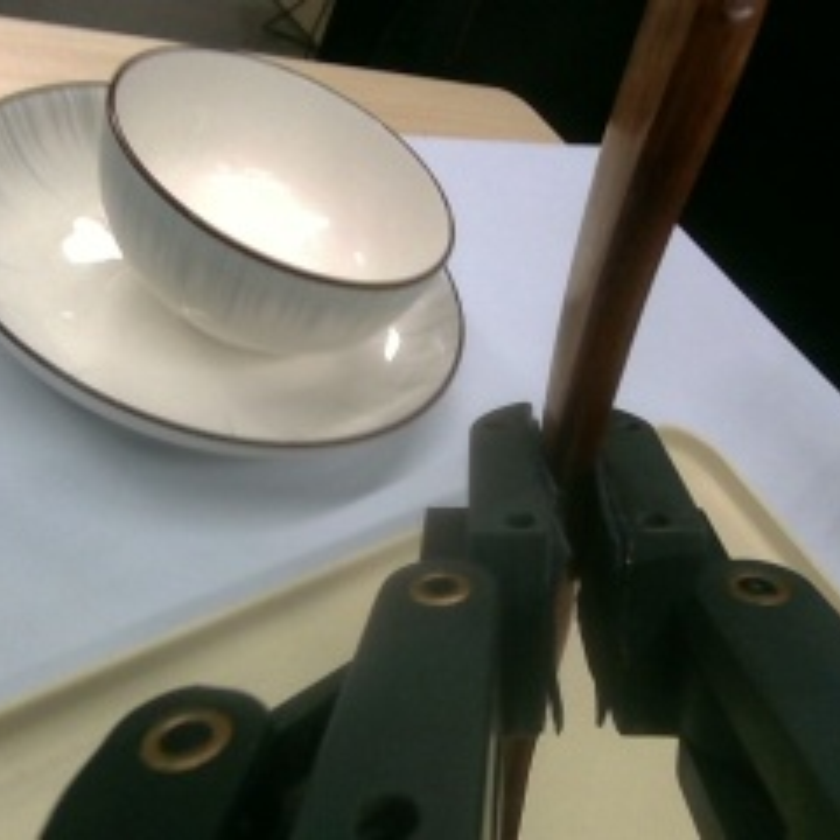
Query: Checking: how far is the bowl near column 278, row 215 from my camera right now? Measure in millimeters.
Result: Approximately 290 millimeters.
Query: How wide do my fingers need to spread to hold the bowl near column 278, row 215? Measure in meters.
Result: Somewhere near 0.099 meters.
